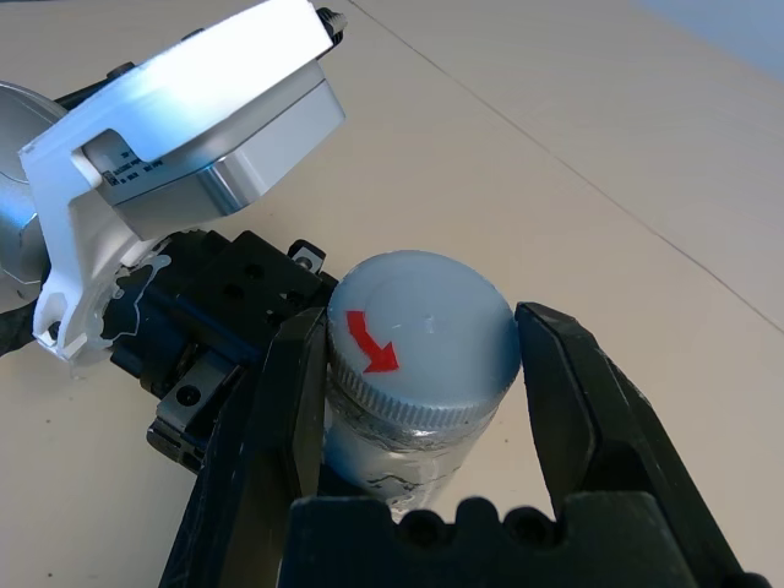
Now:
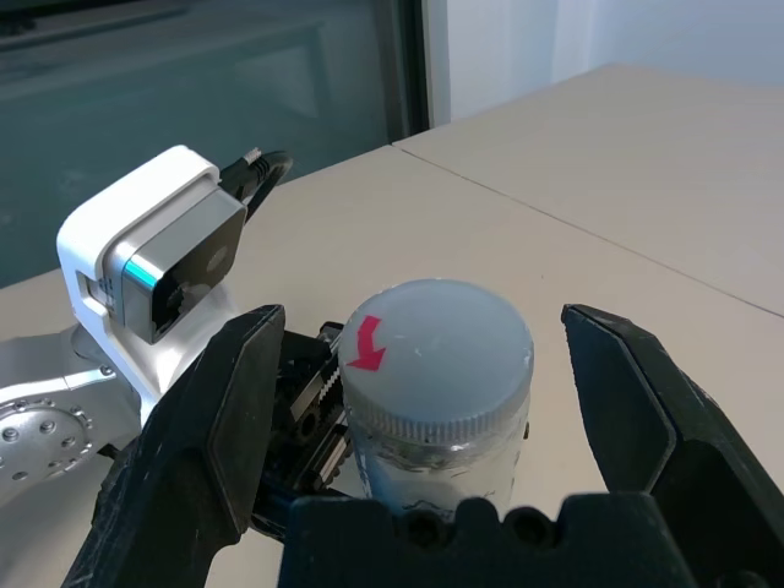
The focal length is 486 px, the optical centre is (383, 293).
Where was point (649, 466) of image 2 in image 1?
on the gripper
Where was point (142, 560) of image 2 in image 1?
on the gripper
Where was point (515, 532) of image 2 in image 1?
on the gripper
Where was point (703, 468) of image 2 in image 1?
on the gripper
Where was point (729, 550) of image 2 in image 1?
on the gripper
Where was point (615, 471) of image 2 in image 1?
on the gripper
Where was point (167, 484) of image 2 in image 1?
on the gripper
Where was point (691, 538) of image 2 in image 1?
on the gripper
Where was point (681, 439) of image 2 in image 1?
on the gripper
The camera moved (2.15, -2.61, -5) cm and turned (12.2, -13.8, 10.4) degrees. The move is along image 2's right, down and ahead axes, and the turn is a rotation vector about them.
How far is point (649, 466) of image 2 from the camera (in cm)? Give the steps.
In image 1: it moves with the camera, so can't triangulate
Estimated depth ≈ 8.2 cm
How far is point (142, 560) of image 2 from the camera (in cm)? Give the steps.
In image 1: it moves with the camera, so can't triangulate
Estimated depth ≈ 6.3 cm
